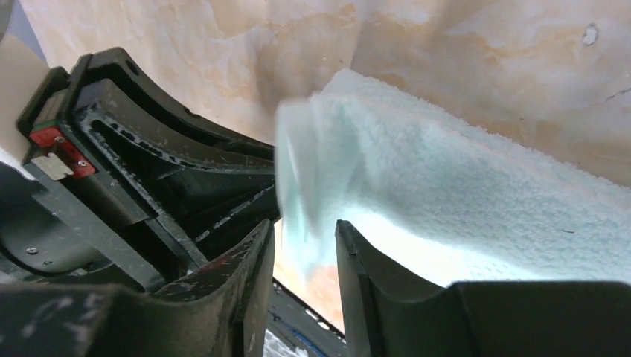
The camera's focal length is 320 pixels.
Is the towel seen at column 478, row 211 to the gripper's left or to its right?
Right
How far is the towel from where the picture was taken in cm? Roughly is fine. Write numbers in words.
Thirteen centimetres
